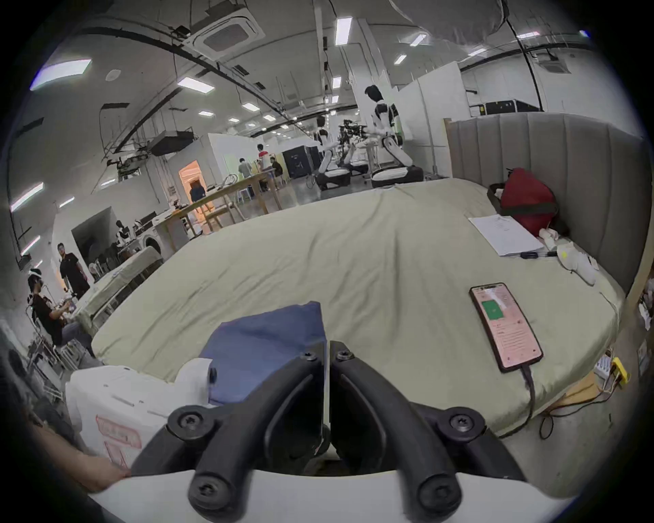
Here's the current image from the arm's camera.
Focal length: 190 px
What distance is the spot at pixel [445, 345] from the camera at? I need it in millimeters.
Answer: 218 millimeters
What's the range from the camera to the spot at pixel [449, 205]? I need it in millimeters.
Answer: 597 millimeters
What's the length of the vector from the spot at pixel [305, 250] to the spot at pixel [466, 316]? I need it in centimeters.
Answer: 44.8 centimeters
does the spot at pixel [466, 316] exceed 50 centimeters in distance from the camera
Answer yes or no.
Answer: no
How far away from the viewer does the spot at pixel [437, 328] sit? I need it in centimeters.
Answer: 24.5 centimeters
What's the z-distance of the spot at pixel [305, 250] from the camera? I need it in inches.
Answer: 22.5 inches
